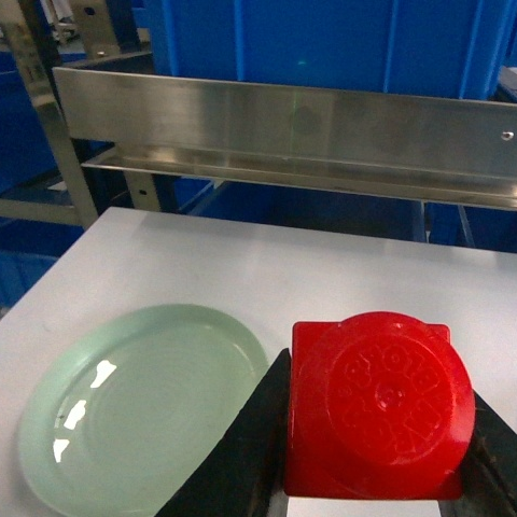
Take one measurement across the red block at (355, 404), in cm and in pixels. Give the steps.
Real size ≈ 3.1 cm
Endpoints: (289, 402), (473, 410)
Size in pixels = √((473 - 289)² + (410 - 402)²) = 184 px
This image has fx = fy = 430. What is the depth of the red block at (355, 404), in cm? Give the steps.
Distance from the camera = focal length · real size / size in pixels = 430 · 3.1 / 184 = 7.2 cm
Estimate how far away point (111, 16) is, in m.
0.508
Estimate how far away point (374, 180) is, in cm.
43.8
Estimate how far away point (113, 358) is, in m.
0.376
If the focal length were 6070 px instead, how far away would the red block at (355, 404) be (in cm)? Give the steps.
Distance from the camera = focal length · real size / size in pixels = 6070 · 3.1 / 184 = 102.3 cm
